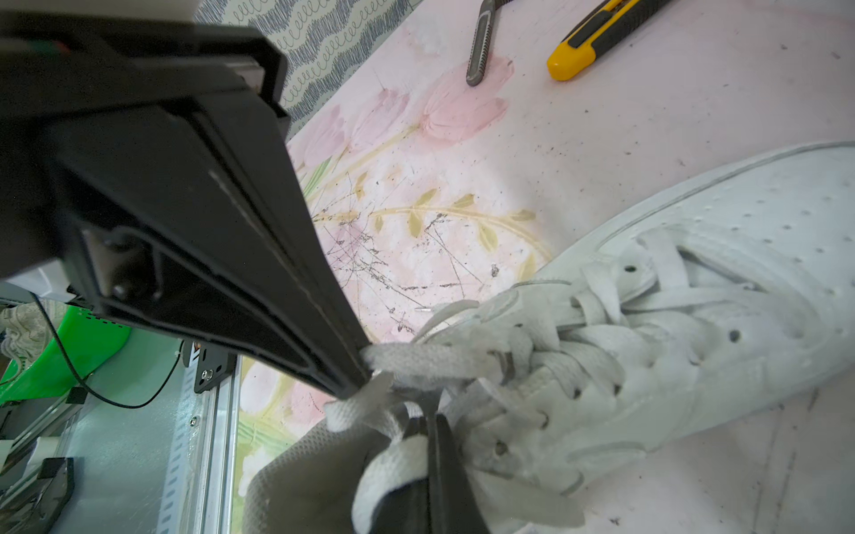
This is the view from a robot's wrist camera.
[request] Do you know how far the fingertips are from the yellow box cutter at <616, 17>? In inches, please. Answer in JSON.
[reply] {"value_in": 11.6}
